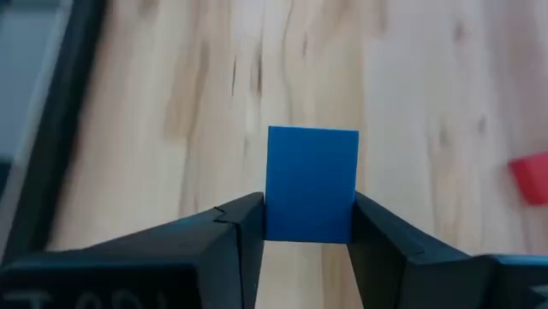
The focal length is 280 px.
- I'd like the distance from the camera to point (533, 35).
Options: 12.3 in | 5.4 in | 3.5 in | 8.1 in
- 8.1 in
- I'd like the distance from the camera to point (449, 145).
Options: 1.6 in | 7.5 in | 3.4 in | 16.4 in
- 7.5 in
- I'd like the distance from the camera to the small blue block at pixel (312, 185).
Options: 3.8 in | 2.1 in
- 3.8 in
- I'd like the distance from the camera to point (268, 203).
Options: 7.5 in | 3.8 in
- 3.8 in
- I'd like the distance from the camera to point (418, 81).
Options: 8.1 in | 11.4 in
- 8.1 in
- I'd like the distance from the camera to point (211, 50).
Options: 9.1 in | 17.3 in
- 9.1 in
